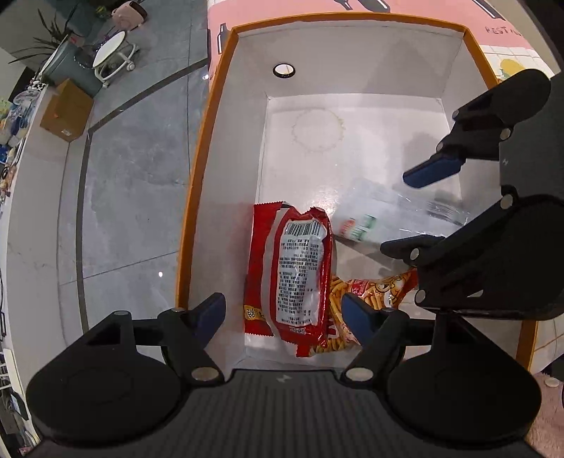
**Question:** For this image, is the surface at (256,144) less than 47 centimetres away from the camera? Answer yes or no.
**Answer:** yes

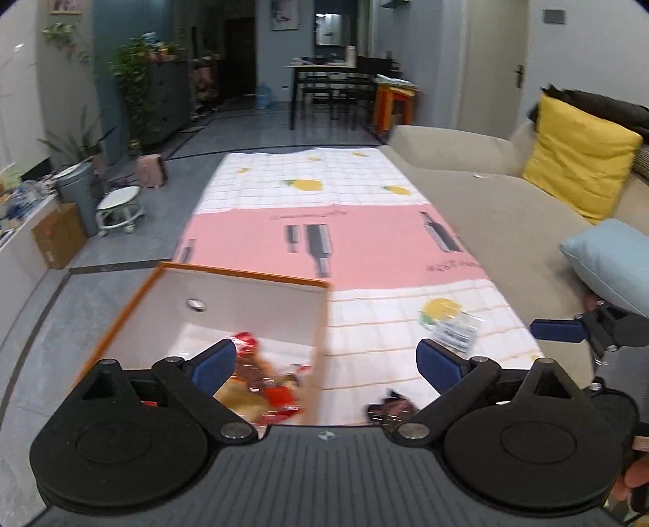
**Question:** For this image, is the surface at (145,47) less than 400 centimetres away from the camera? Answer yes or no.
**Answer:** yes

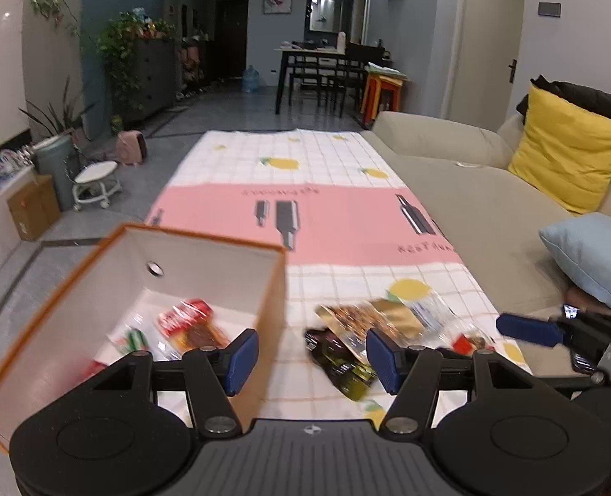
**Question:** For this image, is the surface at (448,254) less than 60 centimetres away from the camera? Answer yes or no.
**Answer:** yes

